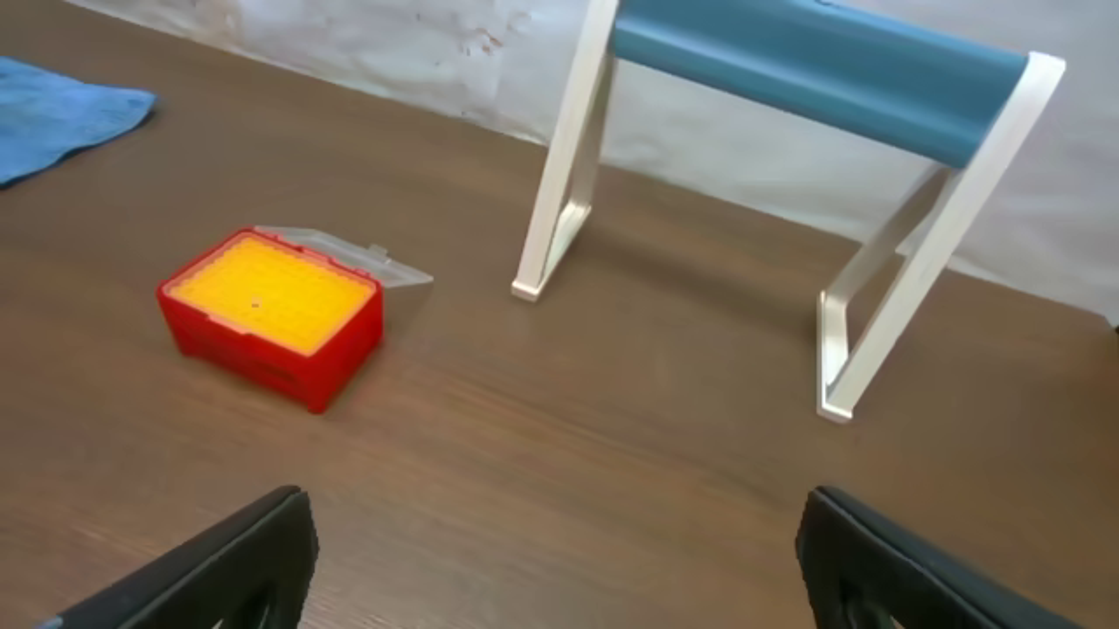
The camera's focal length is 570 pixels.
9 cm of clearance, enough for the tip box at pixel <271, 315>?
no

